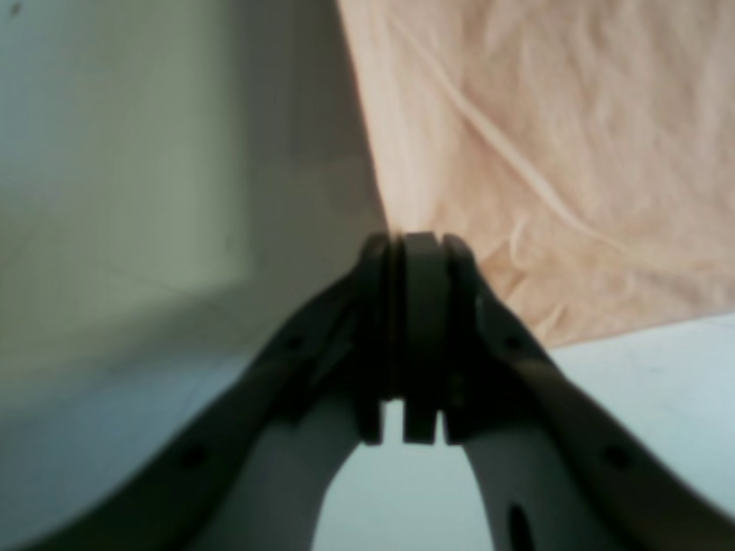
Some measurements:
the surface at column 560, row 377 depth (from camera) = 7.6 centimetres
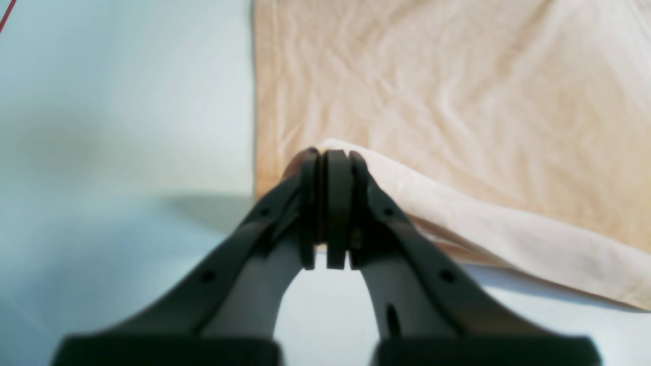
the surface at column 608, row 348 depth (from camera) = 20.7 centimetres
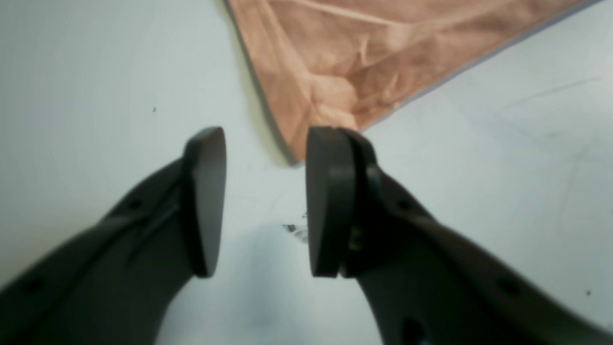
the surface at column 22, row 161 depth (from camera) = 26.2 centimetres
